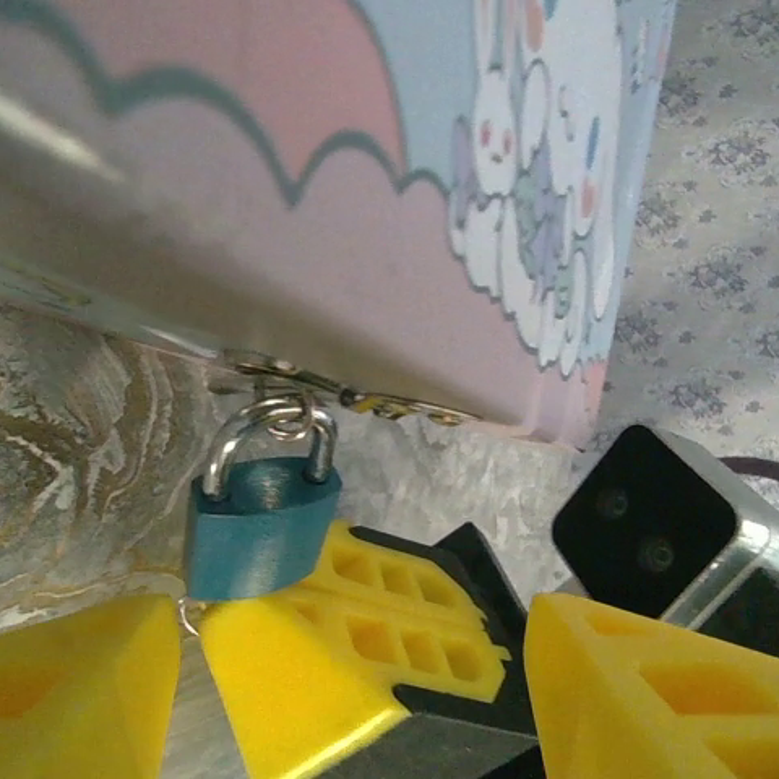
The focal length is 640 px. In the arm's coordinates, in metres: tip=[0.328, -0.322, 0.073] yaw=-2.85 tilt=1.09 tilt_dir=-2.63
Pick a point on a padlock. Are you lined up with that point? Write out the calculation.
Padlock: pixel (262, 523)
Going straight down, the gripper lands at: (86, 541)
Gap right in the image ~ 0.008 m
Gap up in the image ~ 0.008 m
Image right, in the arm's axes = (cos(yaw), sin(yaw)) = (cos(-2.85), sin(-2.85)) = (-0.958, -0.287)
Image up, in the arm's axes = (-sin(yaw), cos(yaw)) = (0.287, -0.958)
Move = gap right * image right + gap up * image up = 0.008 * (-0.958, -0.287) + 0.008 * (0.287, -0.958) = (-0.005, -0.010) m
New position = tip + move = (0.328, -0.322) + (-0.005, -0.010) = (0.323, -0.332) m
Length of the move = sqrt((-0.005)**2 + (-0.010)**2) = 0.011 m
Lined up (within 0.02 m)? 0.011 < 0.02, so yes
